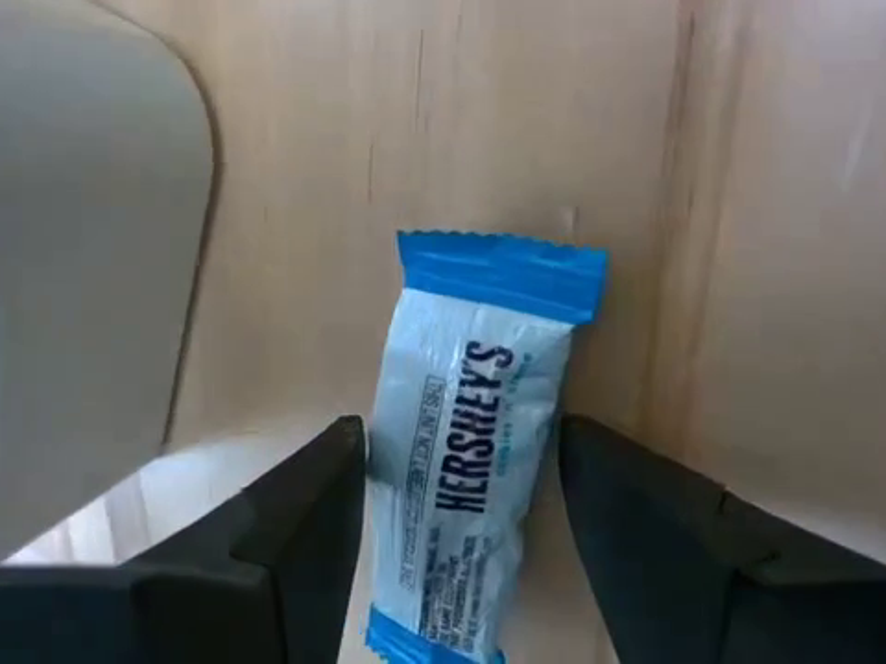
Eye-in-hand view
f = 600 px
The gripper is lined up with the grey bin located at x=0, y=259 once it moves 7.8 cm to the left and 3.4 cm up.
The straight-line distance between the gripper tips and the blue-and-white wrapped candy located at x=466, y=460 is 1.0 cm.
